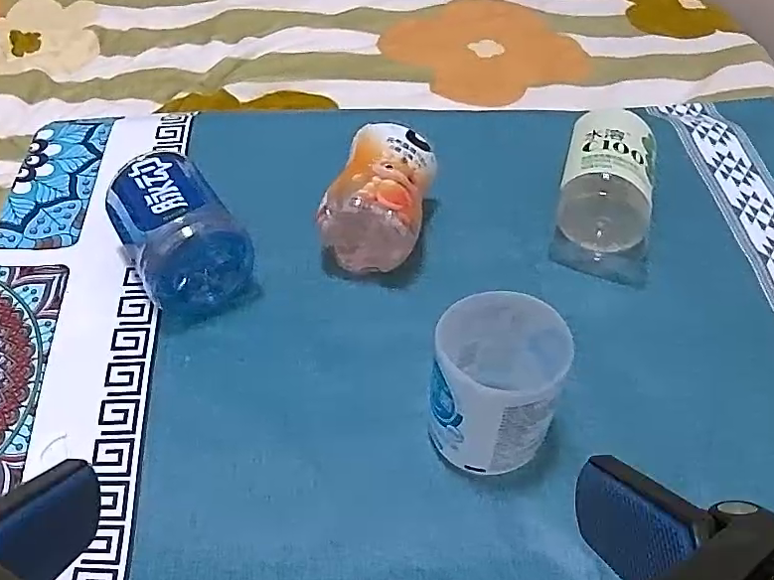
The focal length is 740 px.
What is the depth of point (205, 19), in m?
1.069
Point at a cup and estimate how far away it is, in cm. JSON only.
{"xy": [504, 353], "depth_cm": 34.8}
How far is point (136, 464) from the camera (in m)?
0.371
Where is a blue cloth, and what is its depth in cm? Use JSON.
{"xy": [294, 487], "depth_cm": 36.4}
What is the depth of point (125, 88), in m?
0.964
